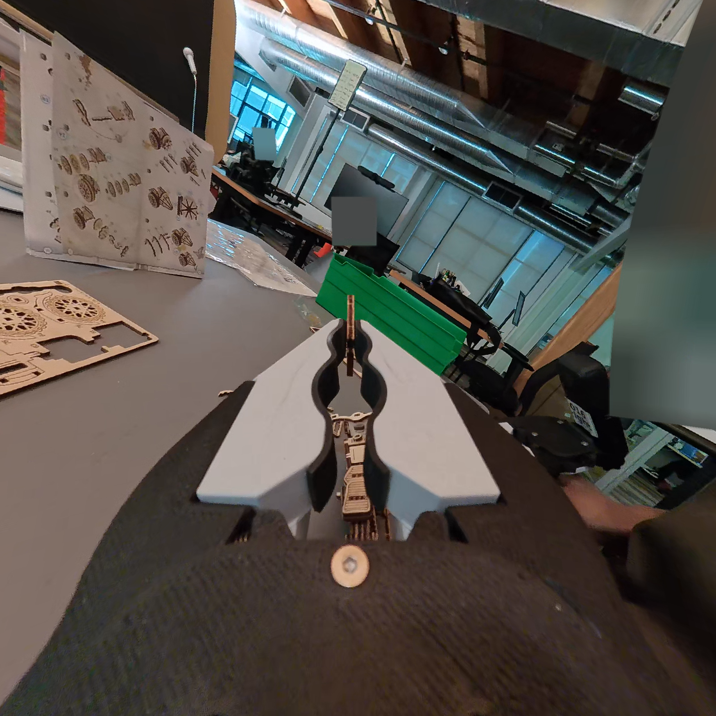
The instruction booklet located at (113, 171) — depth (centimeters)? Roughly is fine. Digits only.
29
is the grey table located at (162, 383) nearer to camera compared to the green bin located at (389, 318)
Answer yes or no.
Yes
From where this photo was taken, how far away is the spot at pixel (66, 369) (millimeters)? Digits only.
186
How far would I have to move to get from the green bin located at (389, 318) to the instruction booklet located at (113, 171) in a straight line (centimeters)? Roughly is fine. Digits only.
41
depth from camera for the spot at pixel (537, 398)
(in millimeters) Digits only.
2156
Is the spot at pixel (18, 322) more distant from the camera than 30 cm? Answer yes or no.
No
